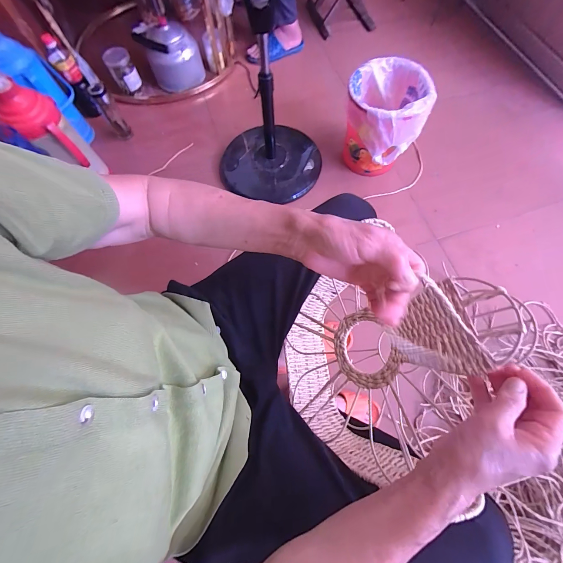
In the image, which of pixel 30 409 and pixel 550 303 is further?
pixel 550 303

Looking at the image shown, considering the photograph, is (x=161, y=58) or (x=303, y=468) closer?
(x=303, y=468)

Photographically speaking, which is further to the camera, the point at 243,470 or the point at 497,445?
the point at 243,470

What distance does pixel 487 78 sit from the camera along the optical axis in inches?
44.73

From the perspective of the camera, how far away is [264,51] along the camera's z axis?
69.1 centimetres

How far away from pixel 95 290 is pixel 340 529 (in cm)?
31.8

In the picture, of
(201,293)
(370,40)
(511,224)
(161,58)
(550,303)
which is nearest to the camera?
(201,293)

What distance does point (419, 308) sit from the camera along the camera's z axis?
36.0 centimetres

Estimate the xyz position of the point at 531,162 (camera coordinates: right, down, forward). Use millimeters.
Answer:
(892, -425, 989)

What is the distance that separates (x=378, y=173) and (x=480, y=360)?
86.1 centimetres

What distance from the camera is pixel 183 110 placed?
1.134 m

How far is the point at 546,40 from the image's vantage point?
1.166 m

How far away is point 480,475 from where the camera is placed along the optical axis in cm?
23.7

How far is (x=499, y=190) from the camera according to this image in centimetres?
95.4

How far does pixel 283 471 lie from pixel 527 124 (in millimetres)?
1426

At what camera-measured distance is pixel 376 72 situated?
2.831 feet

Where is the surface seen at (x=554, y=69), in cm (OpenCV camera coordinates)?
(108.9, -84.4, 110.6)

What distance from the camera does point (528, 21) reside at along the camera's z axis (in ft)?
3.861

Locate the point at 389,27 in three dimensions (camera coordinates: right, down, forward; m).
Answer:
(0.489, -1.149, 1.253)

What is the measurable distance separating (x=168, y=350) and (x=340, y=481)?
0.865 ft

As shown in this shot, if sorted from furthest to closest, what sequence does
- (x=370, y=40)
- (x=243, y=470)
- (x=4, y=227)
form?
(x=370, y=40), (x=243, y=470), (x=4, y=227)

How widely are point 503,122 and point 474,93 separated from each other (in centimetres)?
17.2

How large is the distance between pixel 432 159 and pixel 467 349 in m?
0.940
